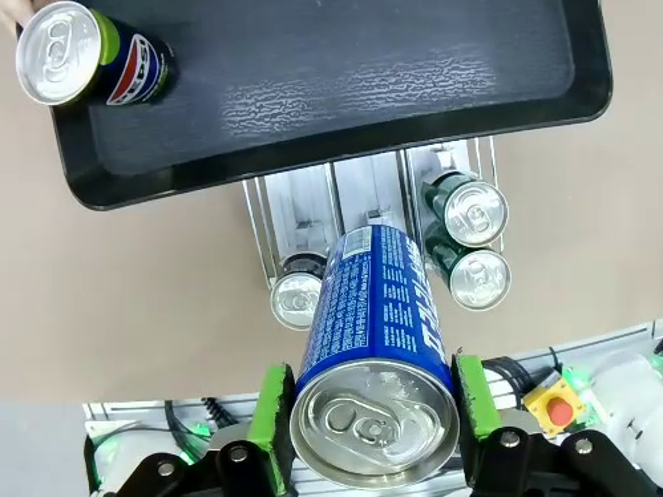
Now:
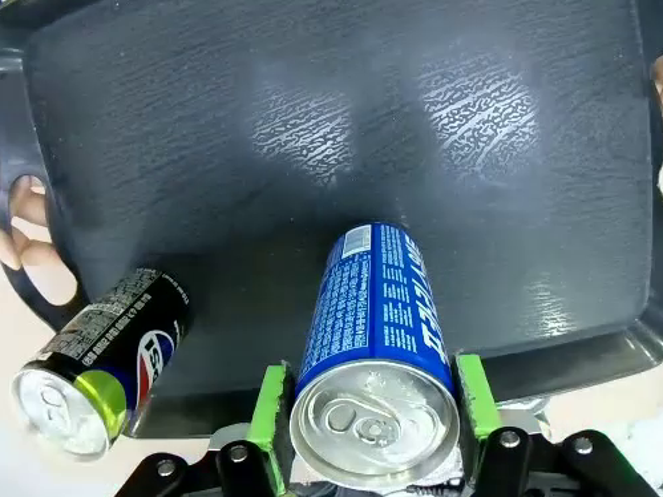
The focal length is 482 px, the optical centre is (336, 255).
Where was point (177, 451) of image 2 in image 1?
[139, 357]
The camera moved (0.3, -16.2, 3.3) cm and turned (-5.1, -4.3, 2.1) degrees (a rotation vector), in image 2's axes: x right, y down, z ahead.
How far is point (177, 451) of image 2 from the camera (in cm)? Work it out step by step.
Match in image 1: (139, 357)
Lens distortion: too large to triangulate
Estimated depth ~ 55.1 cm
